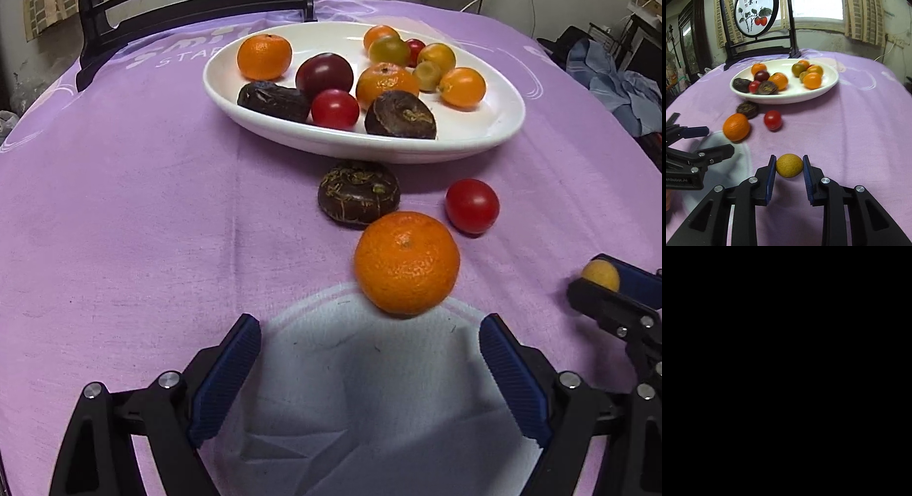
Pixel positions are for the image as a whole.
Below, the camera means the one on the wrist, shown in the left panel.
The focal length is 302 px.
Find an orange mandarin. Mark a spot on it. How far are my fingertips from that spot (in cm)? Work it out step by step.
Where the fingertips would meet: pixel (369, 316), depth ≈ 13.1 cm
Orange mandarin: pixel (406, 263), depth ≈ 11.5 cm
Ahead = object depth − fingertip depth = 11.5 − 13.1 = -1.6 cm
Right of the fingertips ≈ 1.5 cm
Down from the fingertips ≈ -2.5 cm
Distance = √(ahead² + right² + down²) = √((-1.6)² + 1.5² + (-2.5)²) = 3.3 cm
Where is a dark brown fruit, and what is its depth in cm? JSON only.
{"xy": [358, 194], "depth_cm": 14.3}
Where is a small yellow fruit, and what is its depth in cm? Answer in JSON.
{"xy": [601, 274], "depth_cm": 12.2}
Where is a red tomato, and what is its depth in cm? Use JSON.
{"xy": [471, 206], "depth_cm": 15.1}
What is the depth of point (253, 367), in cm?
11.1
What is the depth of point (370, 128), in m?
0.16
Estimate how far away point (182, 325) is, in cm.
11.4
